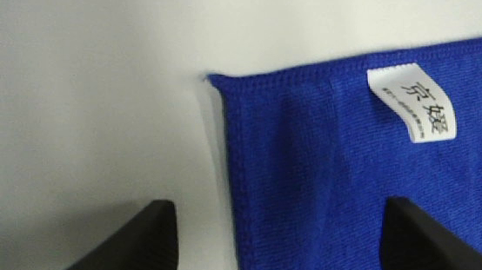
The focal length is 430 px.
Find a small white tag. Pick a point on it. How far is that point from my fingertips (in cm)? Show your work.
Where the fingertips would meet: at (276, 230), depth ≈ 12.1 cm
Small white tag: at (413, 102), depth ≈ 14.6 cm
Forward = object depth − fingertip depth = 14.6 − 12.1 = 2.5 cm
Right of the fingertips ≈ 4.6 cm
Down from the fingertips ≈ -3.7 cm
Total distance = √(forward² + right² + down²) = √(2.5² + 4.6² + (-3.7)²) = 6.4 cm
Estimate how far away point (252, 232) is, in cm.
13.5
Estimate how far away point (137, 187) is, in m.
0.120
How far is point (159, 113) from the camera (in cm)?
12.2
